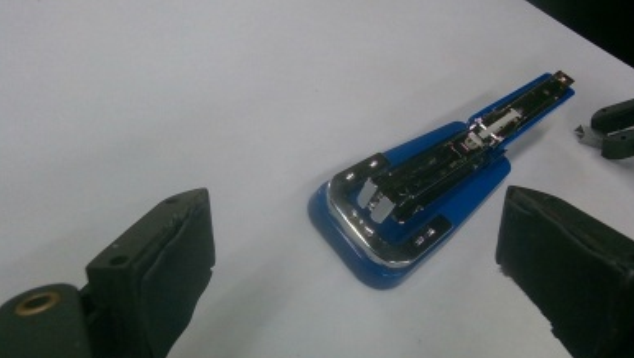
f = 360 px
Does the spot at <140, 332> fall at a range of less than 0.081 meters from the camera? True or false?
true

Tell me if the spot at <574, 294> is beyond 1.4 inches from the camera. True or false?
true

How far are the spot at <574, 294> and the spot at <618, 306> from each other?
9 millimeters

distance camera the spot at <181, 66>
209 millimeters

